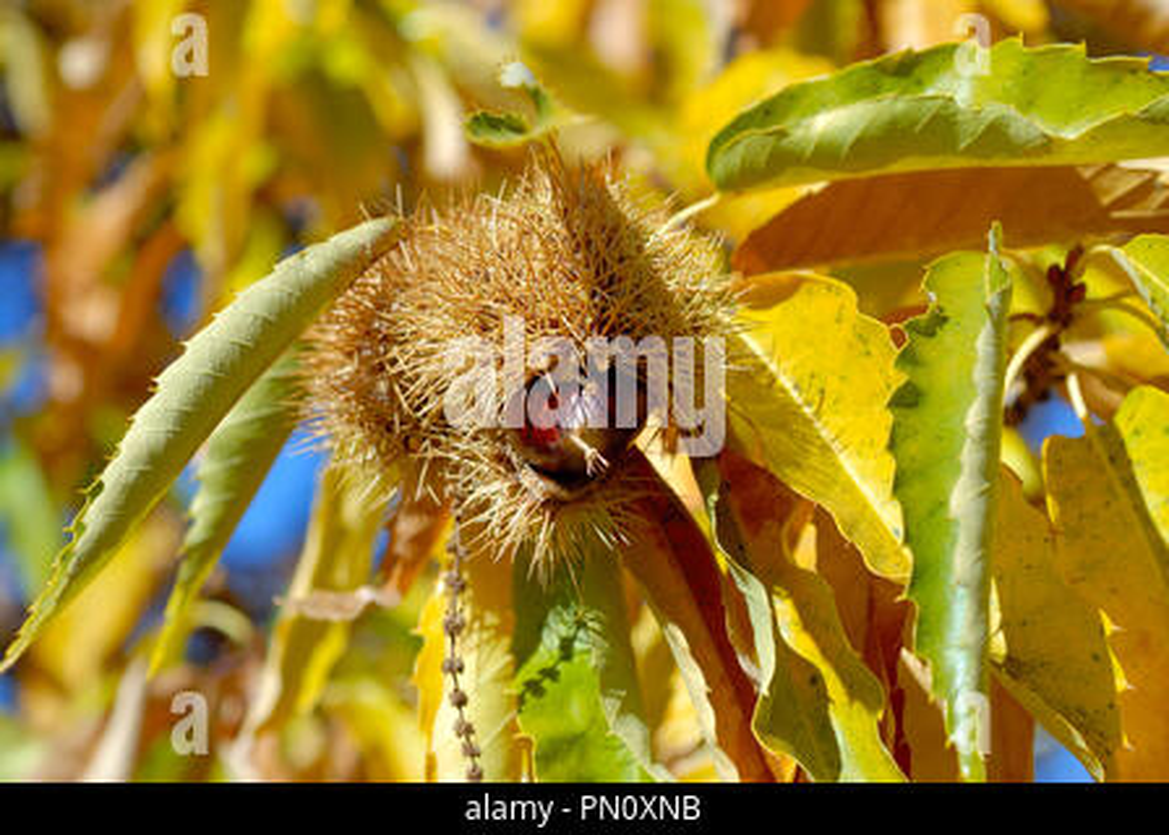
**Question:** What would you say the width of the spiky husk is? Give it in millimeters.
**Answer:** A gripper closing on the spiky husk needs an opening of about 81 mm.

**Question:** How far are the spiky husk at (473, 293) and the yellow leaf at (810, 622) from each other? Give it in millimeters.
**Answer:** The yellow leaf at (810, 622) lies at a distance from the spiky husk at (473, 293) of about 94 mm.

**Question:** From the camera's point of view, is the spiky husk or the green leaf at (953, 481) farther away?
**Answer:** From the camera's viewpoint, the farther of the green leaf at (953, 481) and the spiky husk is the spiky husk.

